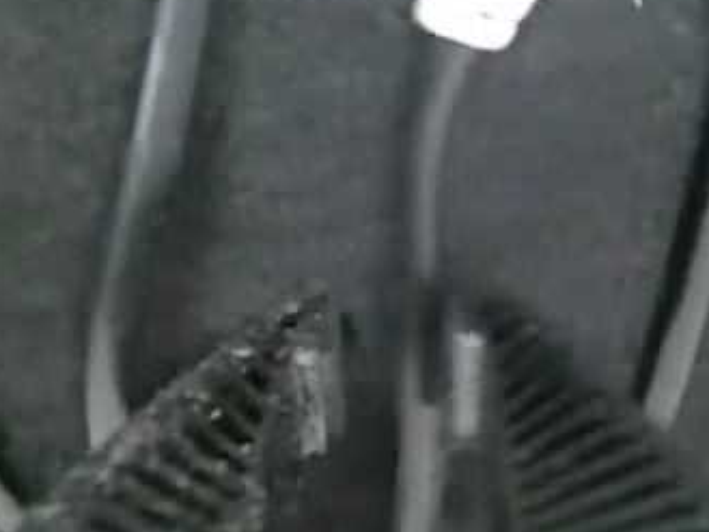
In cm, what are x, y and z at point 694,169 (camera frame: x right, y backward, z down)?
(3.9, -11.1, -1.1)

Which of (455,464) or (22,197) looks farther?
(455,464)

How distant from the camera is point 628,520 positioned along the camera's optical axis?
88 mm

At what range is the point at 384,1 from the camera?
0.098m

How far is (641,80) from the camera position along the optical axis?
0.105 m

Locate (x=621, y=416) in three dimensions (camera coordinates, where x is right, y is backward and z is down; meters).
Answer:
(0.027, -0.099, 0.015)

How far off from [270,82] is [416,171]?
0.019 metres

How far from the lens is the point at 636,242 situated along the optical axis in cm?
11.4

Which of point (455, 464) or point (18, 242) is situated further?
point (455, 464)

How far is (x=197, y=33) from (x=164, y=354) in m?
0.038

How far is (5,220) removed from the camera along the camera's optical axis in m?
0.105

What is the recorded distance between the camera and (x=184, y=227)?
10.7 centimetres

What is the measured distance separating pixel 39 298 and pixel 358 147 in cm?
3.8

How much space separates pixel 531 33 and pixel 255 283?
41mm

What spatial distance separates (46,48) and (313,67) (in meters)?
0.026

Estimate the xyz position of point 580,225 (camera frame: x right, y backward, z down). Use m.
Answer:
(0.026, -0.113, -0.005)

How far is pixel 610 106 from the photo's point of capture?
0.106 metres

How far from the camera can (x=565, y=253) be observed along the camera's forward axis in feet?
0.374

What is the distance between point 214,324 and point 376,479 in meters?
0.031

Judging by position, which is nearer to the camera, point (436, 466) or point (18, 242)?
point (18, 242)

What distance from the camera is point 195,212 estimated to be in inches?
4.20
